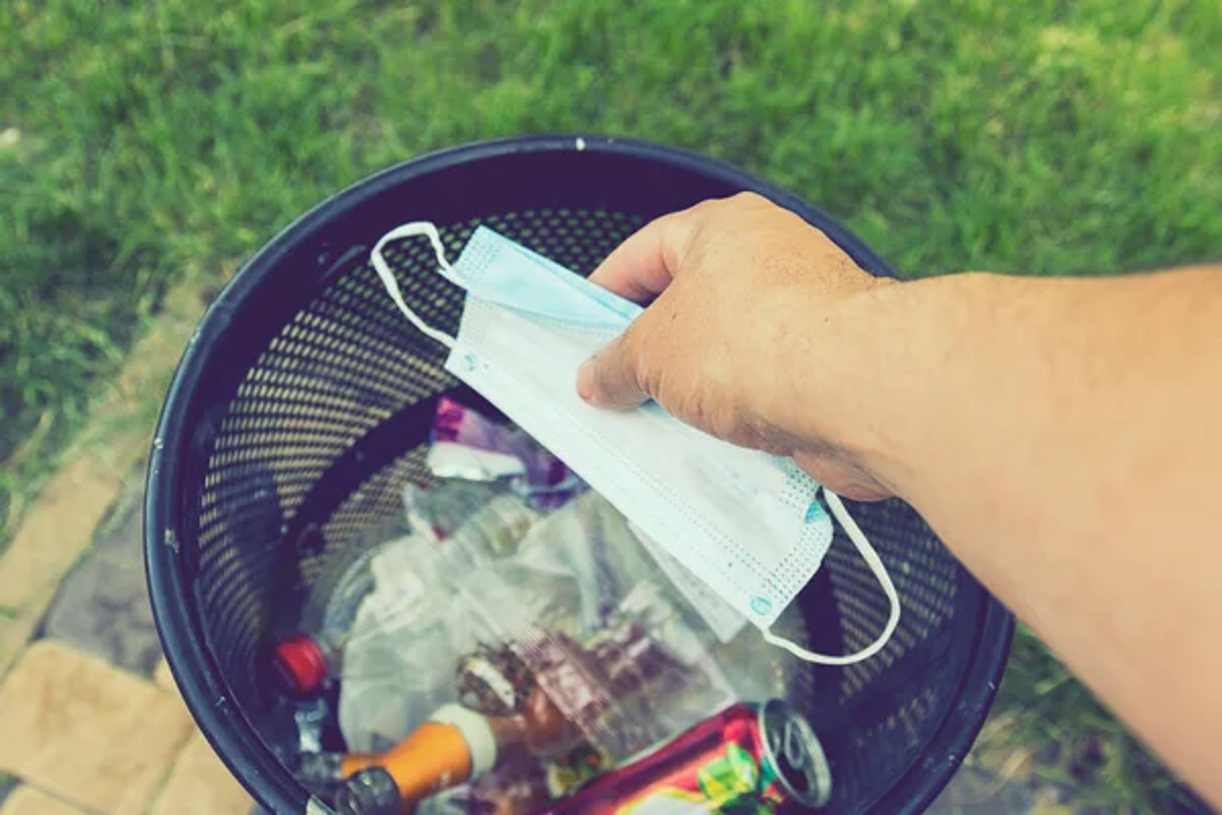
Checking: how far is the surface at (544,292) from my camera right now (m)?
approximately 0.582 m
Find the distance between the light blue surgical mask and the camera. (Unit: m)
approximately 0.568 m
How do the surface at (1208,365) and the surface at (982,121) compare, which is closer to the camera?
the surface at (1208,365)
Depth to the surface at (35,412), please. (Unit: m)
approximately 0.757 m
